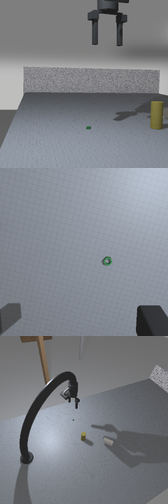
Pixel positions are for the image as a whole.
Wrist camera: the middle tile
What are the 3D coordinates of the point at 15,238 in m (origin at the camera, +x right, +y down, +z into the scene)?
(-0.112, -0.021, 0.370)

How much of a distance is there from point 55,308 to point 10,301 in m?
0.08

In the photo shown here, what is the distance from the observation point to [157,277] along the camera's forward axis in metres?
0.38

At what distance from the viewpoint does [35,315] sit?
0.40m

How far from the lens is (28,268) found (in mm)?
381

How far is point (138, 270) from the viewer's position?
0.37 m

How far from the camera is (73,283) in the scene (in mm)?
383

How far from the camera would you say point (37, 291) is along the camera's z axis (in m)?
0.39

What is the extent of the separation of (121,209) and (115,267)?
9.5cm

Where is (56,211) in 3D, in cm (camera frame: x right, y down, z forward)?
(-4.4, -6.3, 35.8)

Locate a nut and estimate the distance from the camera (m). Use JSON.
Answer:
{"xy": [108, 263], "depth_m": 0.368}

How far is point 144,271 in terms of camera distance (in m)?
0.37

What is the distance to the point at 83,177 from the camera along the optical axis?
13.56 inches
